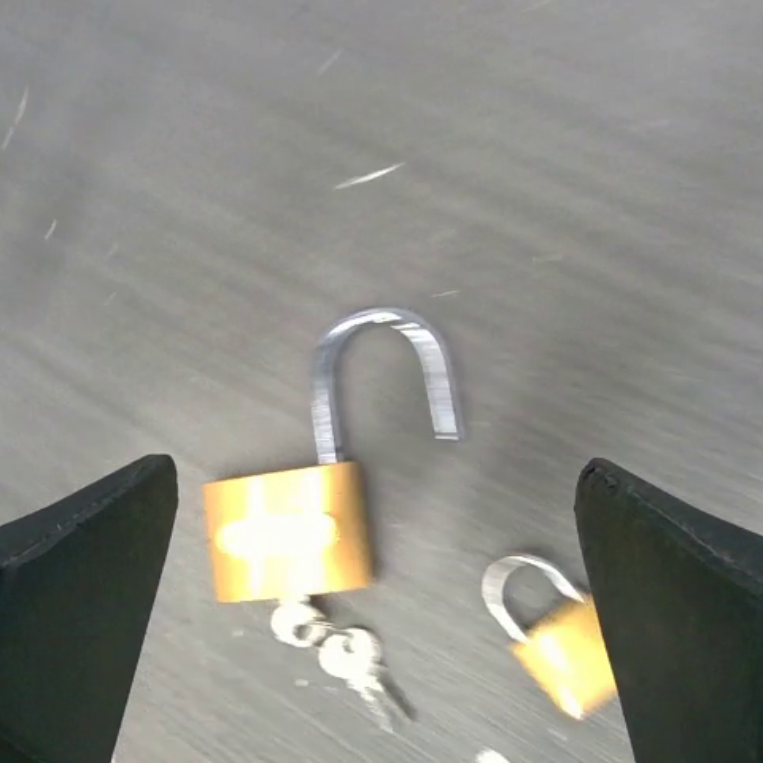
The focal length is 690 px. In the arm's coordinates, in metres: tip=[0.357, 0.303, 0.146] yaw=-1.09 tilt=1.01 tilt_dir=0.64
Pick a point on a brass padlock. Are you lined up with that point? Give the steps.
Brass padlock: at (558, 650)
Spot straight below the gripper: (457, 471)
Error right in the picture ≈ 0.038 m
Error up in the picture ≈ -0.066 m
Picture right, in the arm's axes = (cos(yaw), sin(yaw)) = (cos(-1.09), sin(-1.09)) = (0.462, -0.887)
Picture up, in the arm's axes = (-sin(yaw), cos(yaw)) = (0.887, 0.462)
Move = error right · picture right + error up · picture up = 0.038 · (0.462, -0.887) + (-0.066) · (0.887, 0.462) = (-0.041, -0.064) m
New position = tip + move = (0.357, 0.303) + (-0.041, -0.064) = (0.316, 0.239) m
Length of the move = √((-0.041)² + (-0.064)²) = 0.076 m
Lined up (within 0.02 m)? 0.076 ≥ 0.02, so no
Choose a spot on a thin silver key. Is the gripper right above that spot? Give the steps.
Thin silver key: at (352, 650)
Spot straight below the gripper: (457, 471)
Error right in the picture ≈ -0.045 m
Error up in the picture ≈ -0.073 m
Picture right, in the arm's axes = (cos(yaw), sin(yaw)) = (cos(-1.09), sin(-1.09)) = (0.462, -0.887)
Picture up, in the arm's axes = (-sin(yaw), cos(yaw)) = (0.887, 0.462)
Move = error right · picture right + error up · picture up = -0.045 · (0.462, -0.887) + (-0.073) · (0.887, 0.462) = (-0.086, 0.006) m
New position = tip + move = (0.357, 0.303) + (-0.086, 0.006) = (0.271, 0.309) m
Length of the move = √((-0.086)² + 0.006²) = 0.086 m
Lined up (within 0.02 m)? 0.086 ≥ 0.02, so no
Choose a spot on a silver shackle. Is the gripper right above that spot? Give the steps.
Silver shackle: at (399, 318)
Spot straight below the gripper: (457, 471)
Error right in the picture ≈ -0.022 m
Error up in the picture ≈ 0.062 m
Picture right, in the arm's axes = (cos(yaw), sin(yaw)) = (cos(-1.09), sin(-1.09)) = (0.462, -0.887)
Picture up, in the arm's axes = (-sin(yaw), cos(yaw)) = (0.887, 0.462)
Move = error right · picture right + error up · picture up = -0.022 · (0.462, -0.887) + 0.062 · (0.887, 0.462) = (0.045, 0.048) m
New position = tip + move = (0.357, 0.303) + (0.045, 0.048) = (0.402, 0.351) m
Length of the move = √(0.045² + 0.048²) = 0.066 m
Lined up (within 0.02 m)? 0.066 ≥ 0.02, so no
